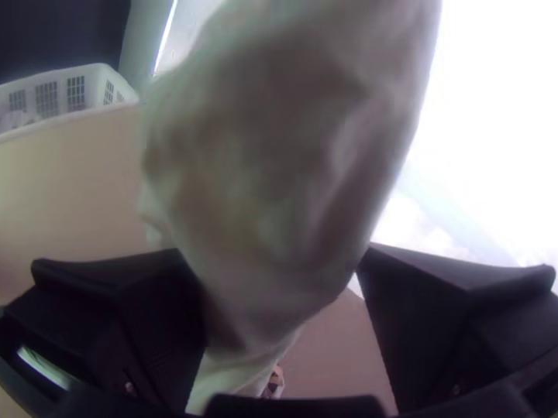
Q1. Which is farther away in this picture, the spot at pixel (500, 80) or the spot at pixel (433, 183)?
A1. spot at pixel (433, 183)

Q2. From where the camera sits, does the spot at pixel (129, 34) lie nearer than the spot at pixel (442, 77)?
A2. Nope.

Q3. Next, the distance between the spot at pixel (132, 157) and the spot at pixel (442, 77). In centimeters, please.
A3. 72.4

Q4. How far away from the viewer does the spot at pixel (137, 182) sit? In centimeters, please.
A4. 51.3

